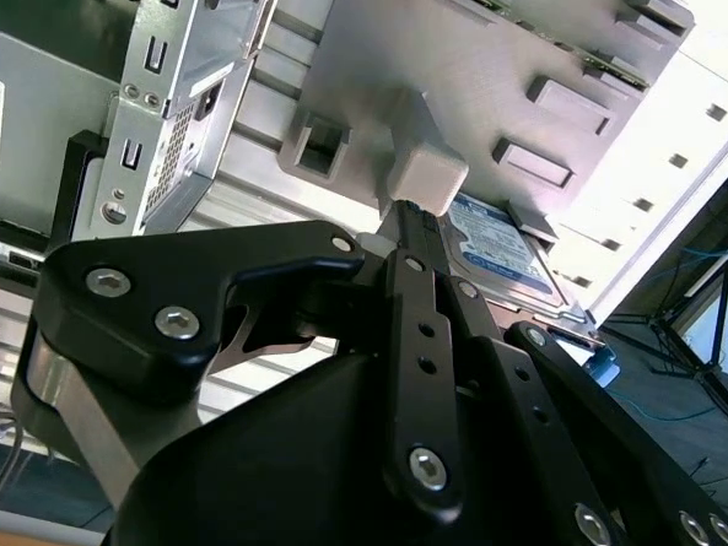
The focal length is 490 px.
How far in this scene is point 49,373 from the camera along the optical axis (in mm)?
79

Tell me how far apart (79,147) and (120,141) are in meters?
0.018

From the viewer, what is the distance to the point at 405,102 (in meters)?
0.324

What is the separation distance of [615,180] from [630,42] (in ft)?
0.333

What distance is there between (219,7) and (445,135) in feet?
0.647

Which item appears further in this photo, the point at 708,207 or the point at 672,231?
the point at 708,207

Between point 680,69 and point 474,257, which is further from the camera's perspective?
point 680,69

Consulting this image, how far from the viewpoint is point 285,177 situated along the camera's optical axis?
0.364m

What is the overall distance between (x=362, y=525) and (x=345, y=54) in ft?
1.010

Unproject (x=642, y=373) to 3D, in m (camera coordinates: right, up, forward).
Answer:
(0.924, -0.334, 1.587)

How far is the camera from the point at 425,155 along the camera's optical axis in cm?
20.6

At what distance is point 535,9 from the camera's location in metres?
0.298

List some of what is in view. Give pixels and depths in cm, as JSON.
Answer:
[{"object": "stand", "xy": [726, 299], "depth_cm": 116.2}]

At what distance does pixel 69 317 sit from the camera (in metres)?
0.071

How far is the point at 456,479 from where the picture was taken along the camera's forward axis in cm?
6.5

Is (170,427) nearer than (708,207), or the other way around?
(170,427)

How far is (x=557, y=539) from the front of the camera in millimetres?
63

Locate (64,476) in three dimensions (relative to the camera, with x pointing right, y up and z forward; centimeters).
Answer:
(-105.6, -71.9, 173.1)
